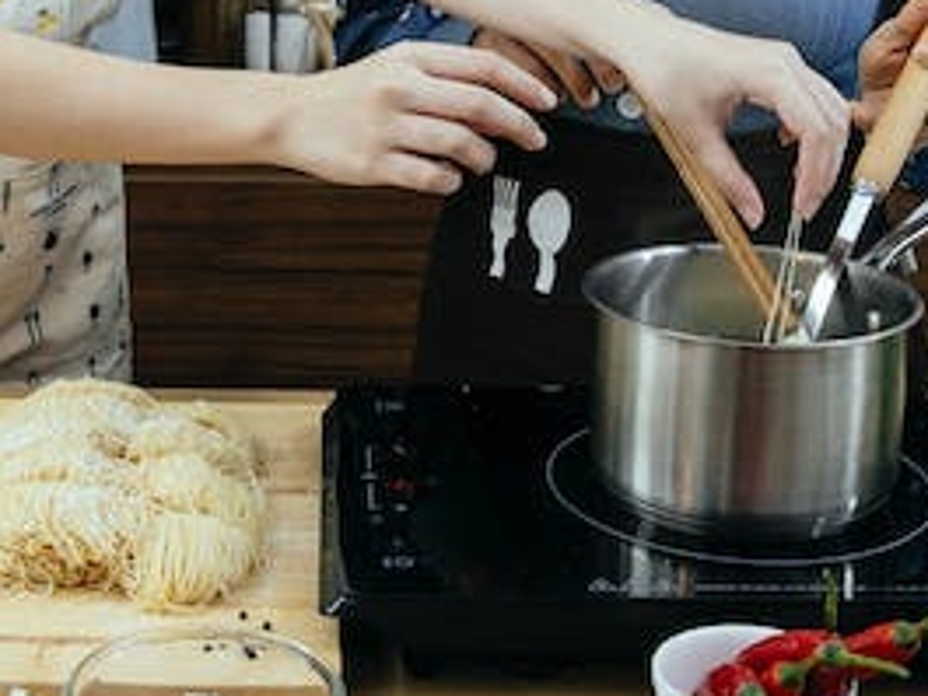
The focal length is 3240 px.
The stainless steel pot is roughly 0.15 m across.
Between the stainless steel pot at (744, 396) and the wooden chopstick at (677, 145), the distance is 0.18 m.
